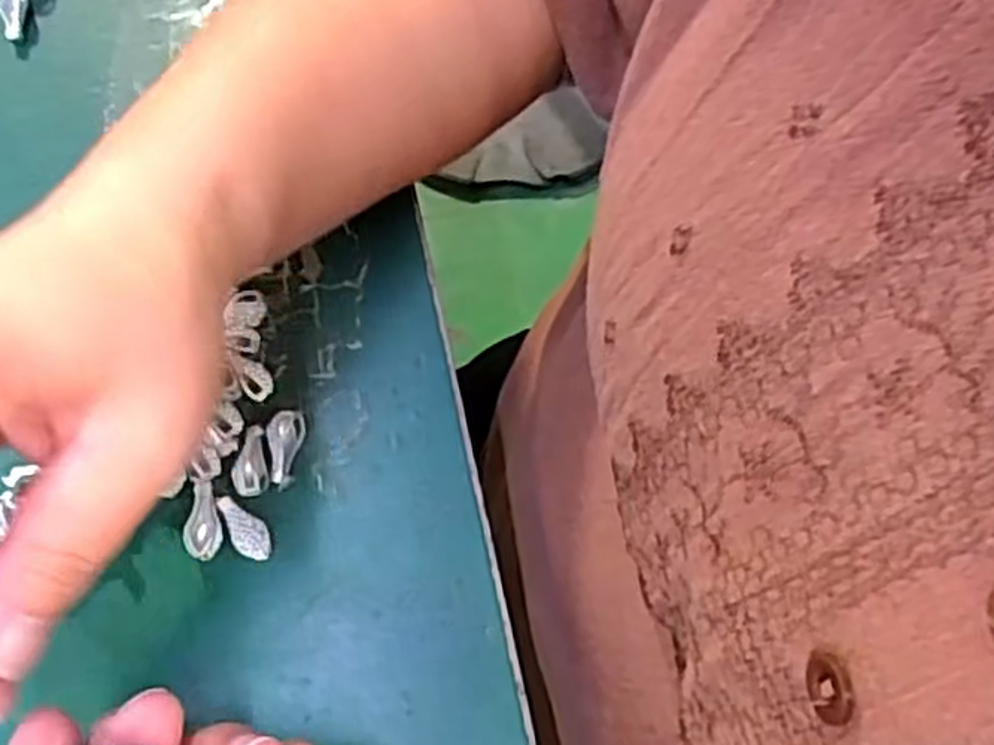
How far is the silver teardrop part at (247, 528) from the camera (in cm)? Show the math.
Edges: (231, 497), (254, 561)
Actual span ≈ 1.9 cm
Span in pixels = √((254 - 231)² + (561 - 497)²) = 68 px
Focal length ≈ 970 px
Distance = focal length × actual span / span in pixels = 970 × 1.9 / 68 = 27.1 cm
